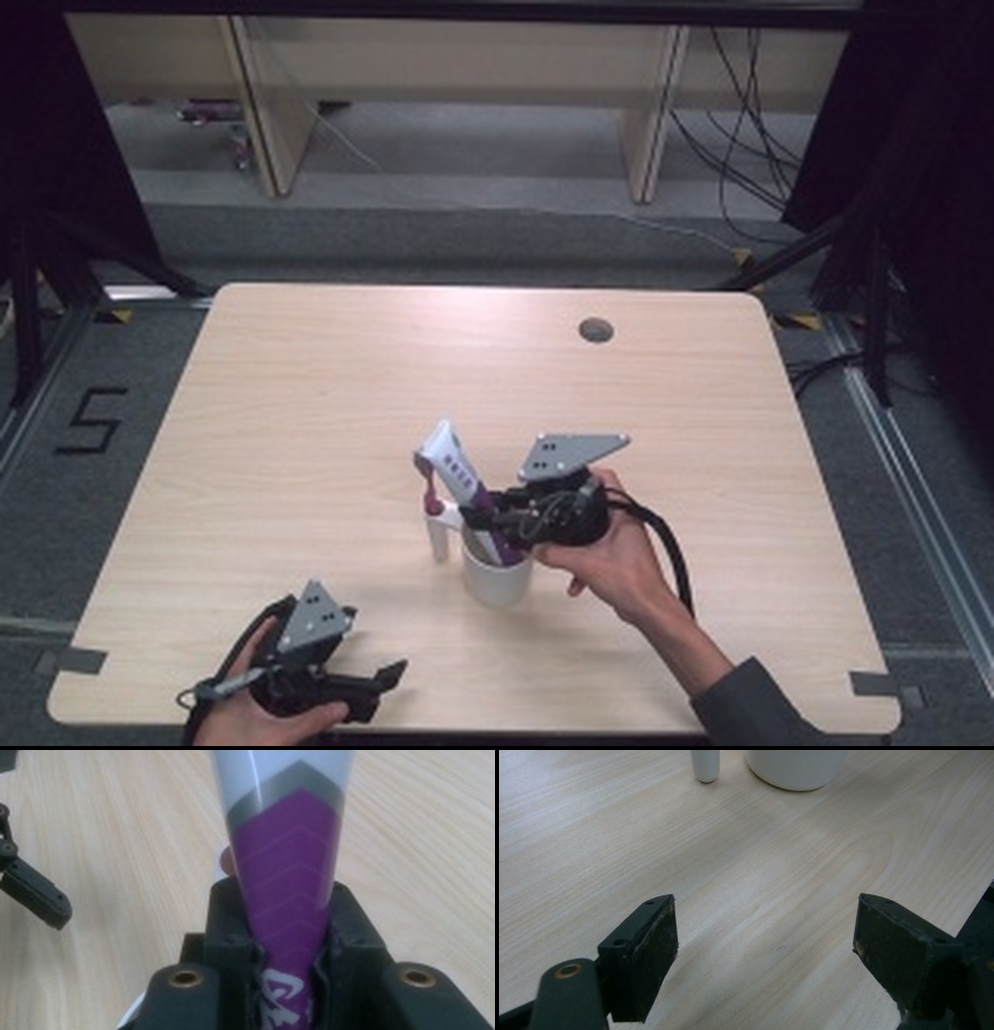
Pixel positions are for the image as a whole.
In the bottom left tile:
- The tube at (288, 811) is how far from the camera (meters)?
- The depth is 0.072 meters.
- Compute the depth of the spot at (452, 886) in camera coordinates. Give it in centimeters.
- Maybe 24.6 centimeters.
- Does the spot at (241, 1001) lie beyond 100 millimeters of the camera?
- no
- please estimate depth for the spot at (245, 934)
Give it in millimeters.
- It's about 79 millimeters away.
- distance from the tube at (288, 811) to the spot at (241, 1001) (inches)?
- I'd say 1.4 inches.
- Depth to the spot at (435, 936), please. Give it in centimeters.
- Depth: 22.5 centimeters.
